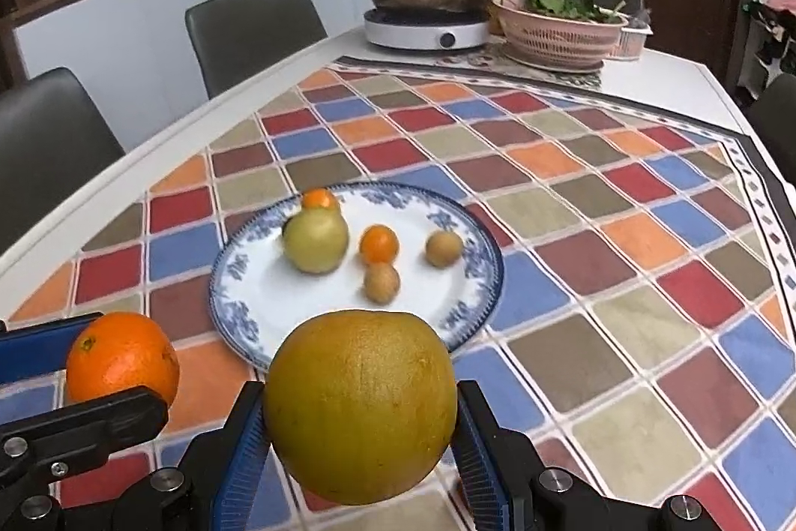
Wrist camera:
**Say the depth of the plate @ (259, 297). Measure in cm.**
33.5 cm

**Estimate the green fruit @ (317, 233)'s real width, not how big it looks in the image. Measure in cm.**
4.7 cm

**Between the green fruit @ (317, 233) and the orange @ (121, 352), which is nearer the lens?**
the orange

